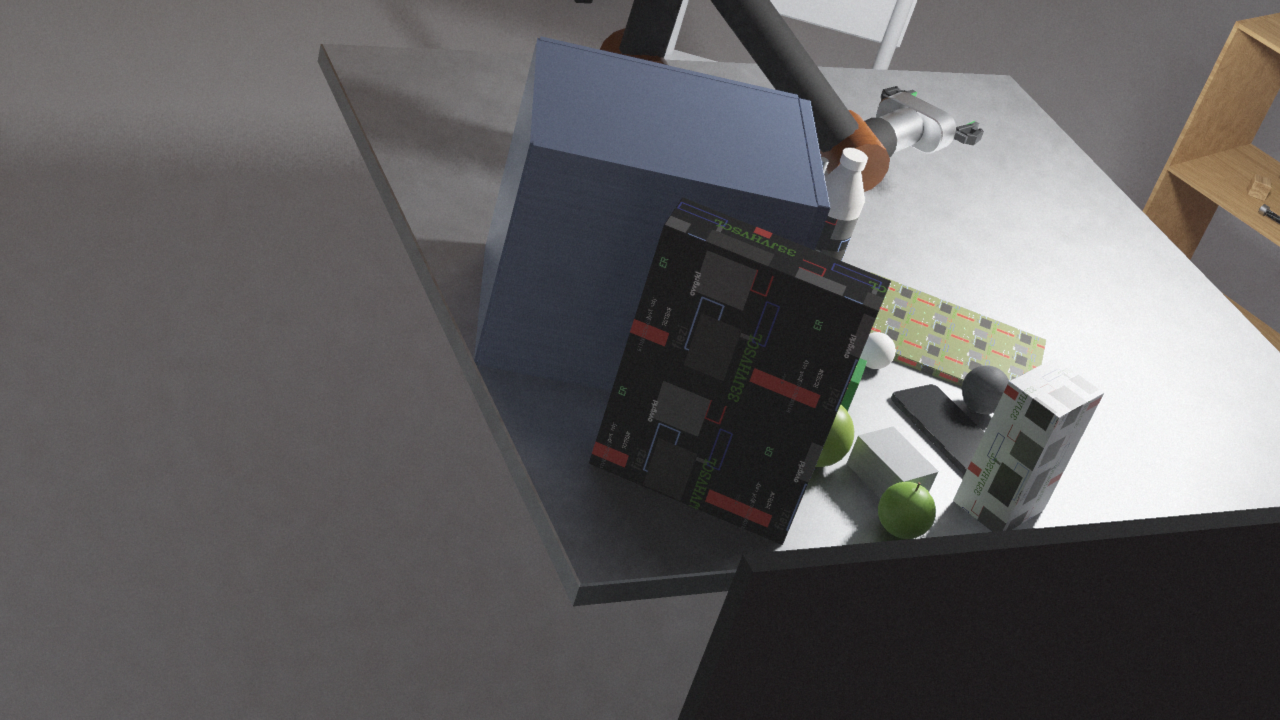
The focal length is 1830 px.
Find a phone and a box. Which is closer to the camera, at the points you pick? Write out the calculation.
Phone: at (941, 422), depth ≈ 207.2 cm
Box: at (735, 368), depth ≈ 175.0 cm
Compare the depths: 175.0 < 207.2
Answer: box
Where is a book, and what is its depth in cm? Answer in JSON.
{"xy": [952, 337], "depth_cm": 222.1}
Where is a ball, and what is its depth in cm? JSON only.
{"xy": [878, 351], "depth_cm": 211.0}
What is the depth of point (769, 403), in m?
1.758
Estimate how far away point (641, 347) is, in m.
1.772
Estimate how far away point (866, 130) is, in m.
2.274
